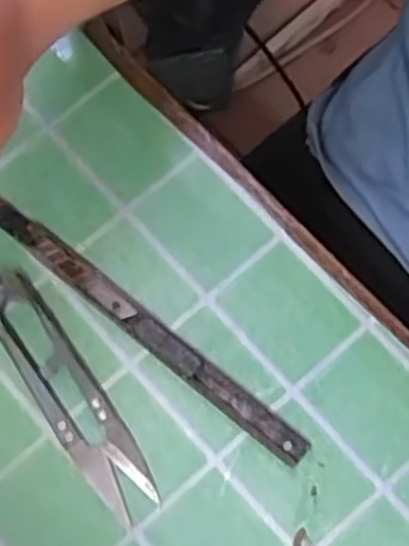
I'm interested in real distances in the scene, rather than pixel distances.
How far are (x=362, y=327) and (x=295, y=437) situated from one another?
4.9 centimetres

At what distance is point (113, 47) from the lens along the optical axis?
13.52 inches

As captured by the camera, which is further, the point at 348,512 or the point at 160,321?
the point at 160,321

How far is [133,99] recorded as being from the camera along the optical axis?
13.39 inches

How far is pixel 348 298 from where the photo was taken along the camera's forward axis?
0.306 m

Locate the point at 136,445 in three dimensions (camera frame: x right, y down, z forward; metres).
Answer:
(-0.025, 0.062, 0.290)

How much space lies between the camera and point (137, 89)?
0.342 metres

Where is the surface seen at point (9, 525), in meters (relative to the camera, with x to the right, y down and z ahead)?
(-0.070, 0.090, 0.284)

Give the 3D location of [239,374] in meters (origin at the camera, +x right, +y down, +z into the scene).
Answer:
(0.013, 0.038, 0.299)

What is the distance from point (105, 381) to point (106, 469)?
33mm

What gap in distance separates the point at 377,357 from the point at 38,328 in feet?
0.421

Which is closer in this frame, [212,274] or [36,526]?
[36,526]

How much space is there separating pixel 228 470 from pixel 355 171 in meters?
0.212

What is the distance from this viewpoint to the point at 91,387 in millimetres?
296

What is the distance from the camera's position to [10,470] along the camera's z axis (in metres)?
0.289

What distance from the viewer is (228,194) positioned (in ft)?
1.061

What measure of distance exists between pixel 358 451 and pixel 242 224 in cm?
9.8

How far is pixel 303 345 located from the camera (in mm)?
302

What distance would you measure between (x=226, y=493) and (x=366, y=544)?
0.174 feet

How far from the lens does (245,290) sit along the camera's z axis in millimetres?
310
